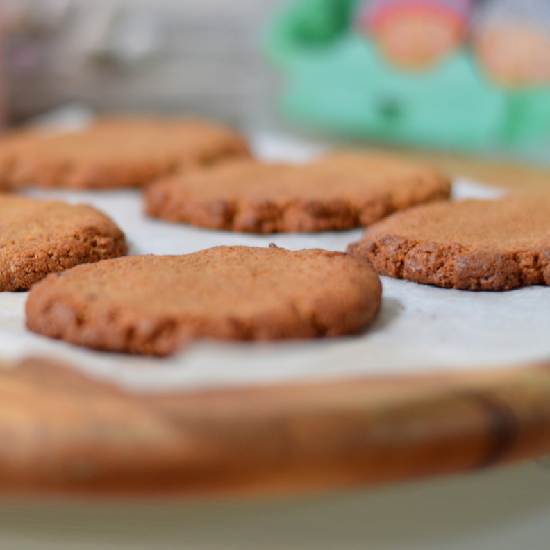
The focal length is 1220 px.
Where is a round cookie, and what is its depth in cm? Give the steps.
Position in the image: (206, 298)
Edges: (26, 308), (381, 288)
Apparent span = sqrt((381 - 26)**2 + (308 - 288)**2) = 356 px
True span ~ 7.3 cm
Depth = focal length * true span / apparent span = 1220 * 7.3 / 356 = 25.0 cm
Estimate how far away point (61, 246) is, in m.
0.30
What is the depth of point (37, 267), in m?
0.29
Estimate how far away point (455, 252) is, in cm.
28.5
